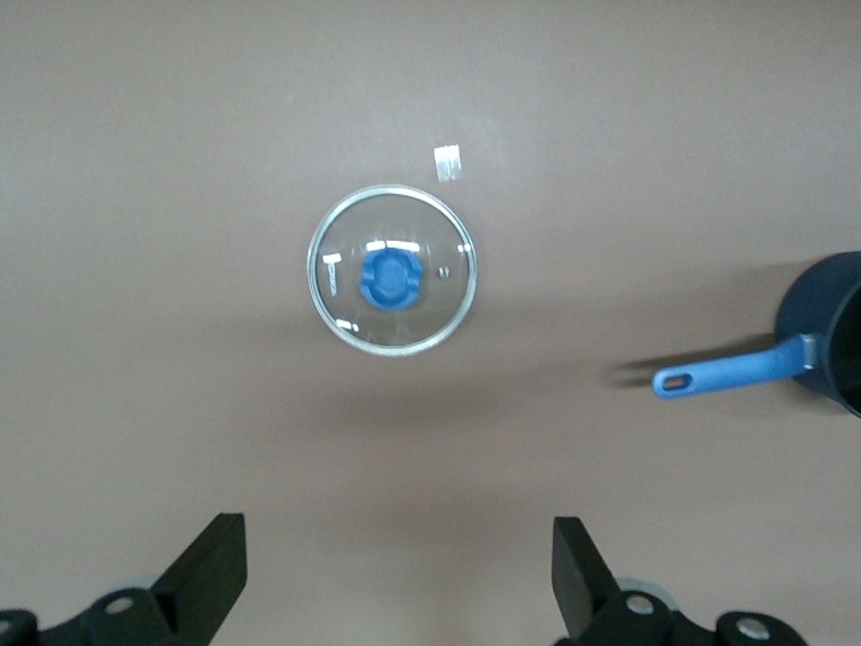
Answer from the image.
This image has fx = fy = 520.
The Euclidean distance from the gripper fingertips to the blue knob is 346 millimeters.
